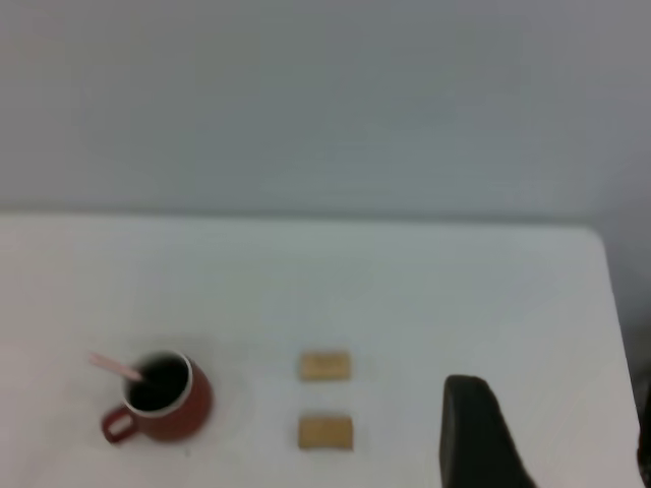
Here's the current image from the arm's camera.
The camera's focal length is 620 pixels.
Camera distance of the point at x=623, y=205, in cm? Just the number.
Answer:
81.8
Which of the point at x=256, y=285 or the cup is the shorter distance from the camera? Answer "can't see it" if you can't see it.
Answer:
cup
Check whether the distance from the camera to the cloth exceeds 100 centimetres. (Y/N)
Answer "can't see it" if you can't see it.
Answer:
can't see it
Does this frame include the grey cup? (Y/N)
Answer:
N
